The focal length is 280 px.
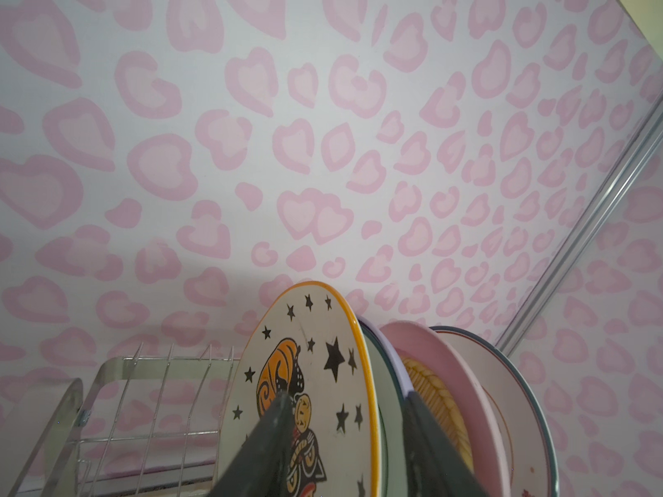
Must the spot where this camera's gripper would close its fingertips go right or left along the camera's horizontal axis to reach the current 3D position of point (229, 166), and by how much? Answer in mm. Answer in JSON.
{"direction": "left", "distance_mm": 130}

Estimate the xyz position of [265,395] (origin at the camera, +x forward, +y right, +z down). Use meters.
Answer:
(0.255, -0.059, 0.124)

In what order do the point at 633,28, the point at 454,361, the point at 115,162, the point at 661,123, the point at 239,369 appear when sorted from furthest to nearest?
1. the point at 661,123
2. the point at 633,28
3. the point at 115,162
4. the point at 239,369
5. the point at 454,361

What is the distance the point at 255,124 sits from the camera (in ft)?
1.127

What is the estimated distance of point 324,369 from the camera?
7.70 inches

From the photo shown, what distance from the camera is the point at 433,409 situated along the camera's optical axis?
0.240 meters

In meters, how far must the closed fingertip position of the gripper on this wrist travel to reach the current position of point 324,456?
0.100

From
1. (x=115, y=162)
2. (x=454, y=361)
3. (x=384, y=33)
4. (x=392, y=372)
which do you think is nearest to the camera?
(x=392, y=372)

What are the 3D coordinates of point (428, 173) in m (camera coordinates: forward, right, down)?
(0.447, 0.159, -0.115)

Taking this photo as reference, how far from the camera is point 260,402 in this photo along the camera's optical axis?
0.257 metres

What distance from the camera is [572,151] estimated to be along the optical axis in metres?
0.514

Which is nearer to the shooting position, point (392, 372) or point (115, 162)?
point (392, 372)

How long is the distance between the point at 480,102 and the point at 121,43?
46.0 centimetres

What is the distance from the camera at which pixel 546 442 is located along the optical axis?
20.5 cm

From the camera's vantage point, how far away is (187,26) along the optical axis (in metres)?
0.289

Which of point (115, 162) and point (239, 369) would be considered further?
point (115, 162)

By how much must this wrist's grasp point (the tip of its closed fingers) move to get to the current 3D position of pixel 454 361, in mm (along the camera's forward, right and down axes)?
(124, 95, 34)

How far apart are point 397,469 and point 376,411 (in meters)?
0.045

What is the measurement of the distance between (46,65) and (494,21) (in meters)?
0.521

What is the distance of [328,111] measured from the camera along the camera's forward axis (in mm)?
363

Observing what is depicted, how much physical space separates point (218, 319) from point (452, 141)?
0.452 metres

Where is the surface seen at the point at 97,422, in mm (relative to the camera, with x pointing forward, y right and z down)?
(445, -359, 250)

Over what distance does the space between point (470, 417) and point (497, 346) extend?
24.61 inches

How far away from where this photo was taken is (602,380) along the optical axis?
1.795 ft

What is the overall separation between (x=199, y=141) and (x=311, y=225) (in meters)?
0.174

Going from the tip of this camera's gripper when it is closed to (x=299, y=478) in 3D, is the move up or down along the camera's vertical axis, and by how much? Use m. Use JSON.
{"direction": "down", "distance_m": 0.089}
